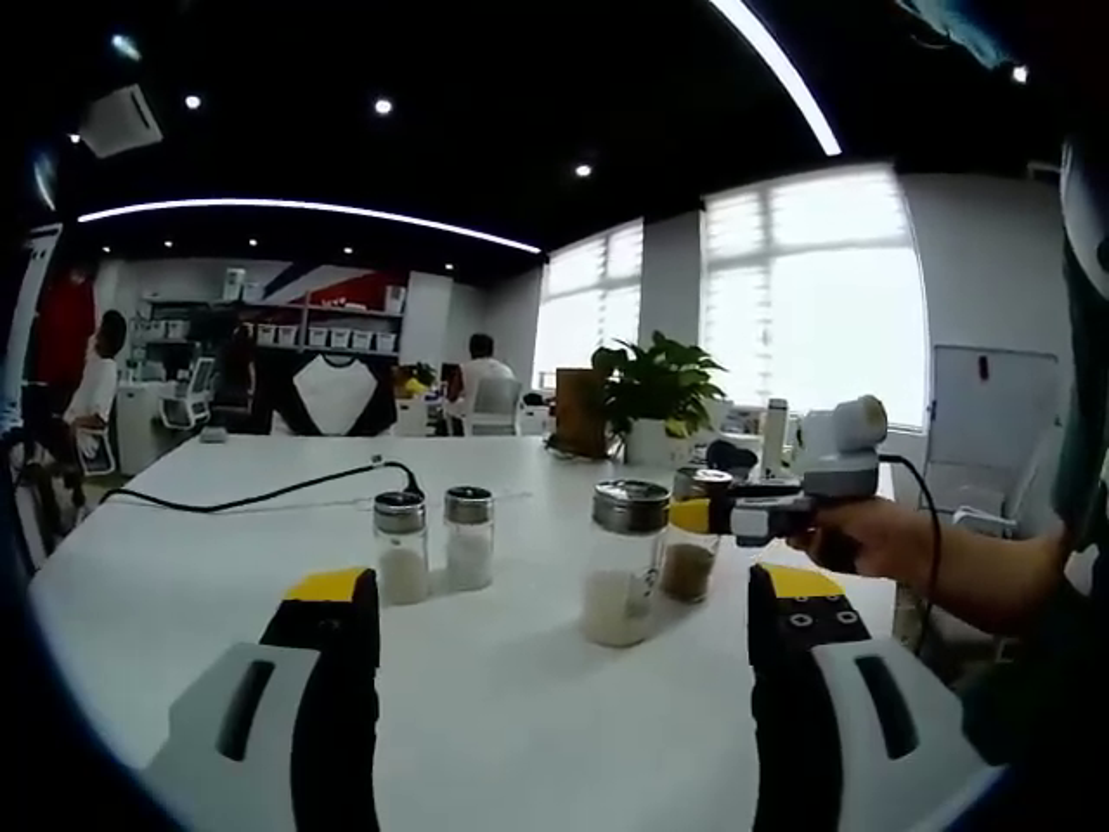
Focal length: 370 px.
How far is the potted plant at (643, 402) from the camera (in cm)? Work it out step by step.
Actual size ≈ 29.3 cm
Edges: (606, 413), (711, 384)
Size in the image = sqrt((711 - 606)^2 + (413 - 384)^2) = 109 px
Depth = focal length * actual size / size in the image = 370 * 29.3 / 109 = 99.5 cm
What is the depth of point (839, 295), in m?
1.723
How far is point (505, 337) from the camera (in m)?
5.008
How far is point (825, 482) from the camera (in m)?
0.212
